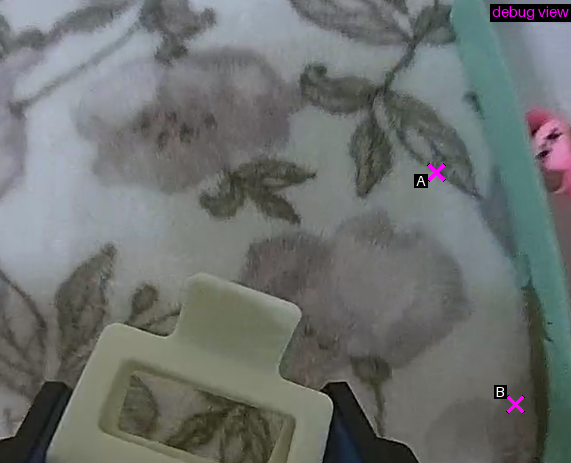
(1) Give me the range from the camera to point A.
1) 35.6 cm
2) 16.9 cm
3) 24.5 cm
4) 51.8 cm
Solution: 2)
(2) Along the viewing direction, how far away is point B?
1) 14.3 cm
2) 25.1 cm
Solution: 1)
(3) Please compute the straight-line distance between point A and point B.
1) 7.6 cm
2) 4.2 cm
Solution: 1)
